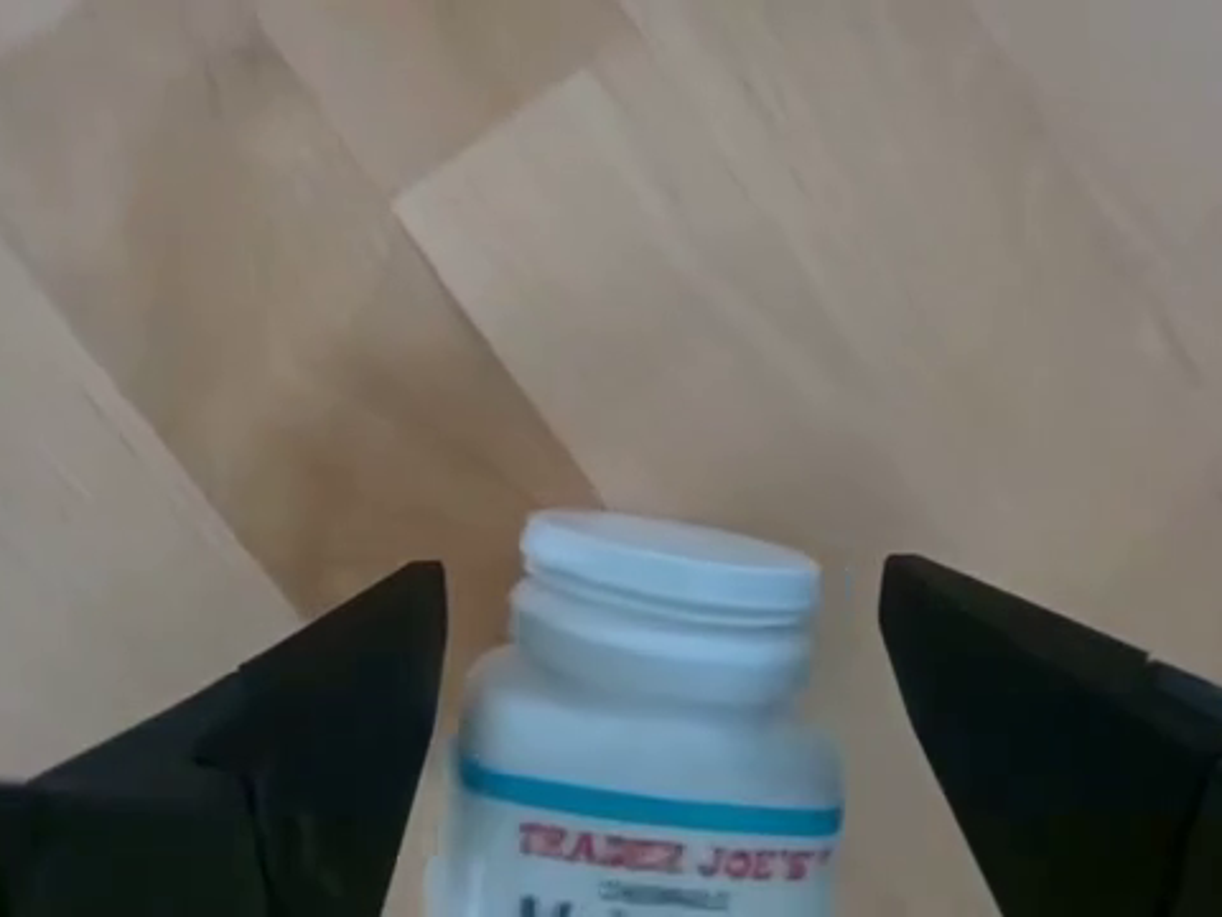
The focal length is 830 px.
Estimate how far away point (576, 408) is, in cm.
12.7
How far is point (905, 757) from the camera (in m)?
0.135
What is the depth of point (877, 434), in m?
0.131
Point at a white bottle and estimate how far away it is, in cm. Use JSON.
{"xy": [653, 739], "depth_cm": 9.3}
